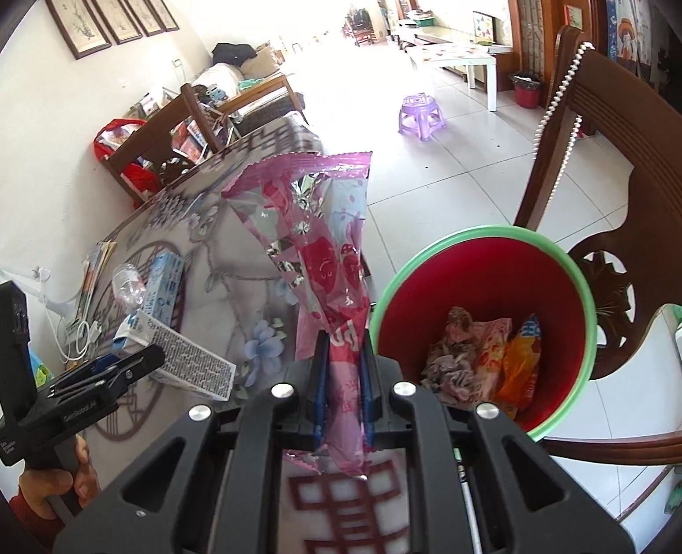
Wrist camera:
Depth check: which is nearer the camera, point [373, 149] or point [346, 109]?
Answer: Point [373, 149]
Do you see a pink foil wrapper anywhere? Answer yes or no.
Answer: Yes
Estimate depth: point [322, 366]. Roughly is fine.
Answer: About 9 centimeters
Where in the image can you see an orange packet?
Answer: [519, 367]
